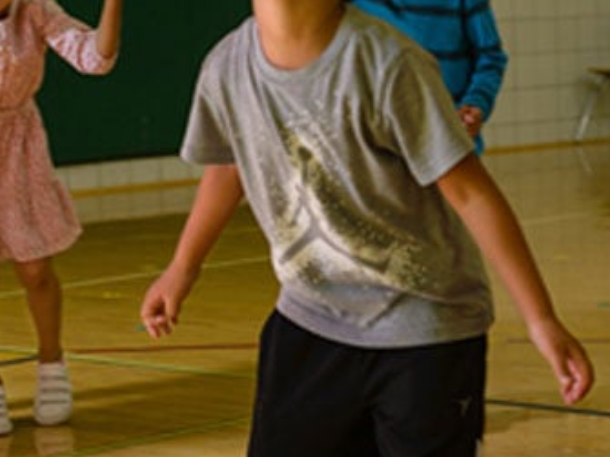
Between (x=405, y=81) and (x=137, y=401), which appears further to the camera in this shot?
(x=137, y=401)

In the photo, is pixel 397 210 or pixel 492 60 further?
pixel 492 60

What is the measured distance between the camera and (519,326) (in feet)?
18.2

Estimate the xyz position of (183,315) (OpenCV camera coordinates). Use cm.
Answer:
(-34, 25, 597)

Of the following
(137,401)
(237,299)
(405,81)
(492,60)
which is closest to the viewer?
(405,81)

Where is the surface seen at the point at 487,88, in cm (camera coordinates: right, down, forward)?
(33, -25, 382)

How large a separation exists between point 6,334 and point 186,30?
157 inches

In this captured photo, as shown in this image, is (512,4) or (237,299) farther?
(512,4)

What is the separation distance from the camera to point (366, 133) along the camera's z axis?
94.3 inches

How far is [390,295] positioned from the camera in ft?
7.89

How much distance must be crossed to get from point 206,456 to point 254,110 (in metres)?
1.64

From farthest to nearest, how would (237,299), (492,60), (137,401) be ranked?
(237,299) → (137,401) → (492,60)

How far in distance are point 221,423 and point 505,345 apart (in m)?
1.13

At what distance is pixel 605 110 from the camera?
12344 mm

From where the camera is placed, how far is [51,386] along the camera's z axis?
14.5 feet

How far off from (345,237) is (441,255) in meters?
0.11

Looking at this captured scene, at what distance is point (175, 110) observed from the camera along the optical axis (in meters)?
9.53

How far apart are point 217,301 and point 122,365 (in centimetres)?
111

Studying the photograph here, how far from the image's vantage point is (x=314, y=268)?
245cm

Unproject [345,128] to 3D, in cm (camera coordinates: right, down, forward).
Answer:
(5, -11, 240)

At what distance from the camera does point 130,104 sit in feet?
30.6

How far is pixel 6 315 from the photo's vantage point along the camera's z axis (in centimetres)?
611

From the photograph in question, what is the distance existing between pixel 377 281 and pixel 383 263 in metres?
0.02
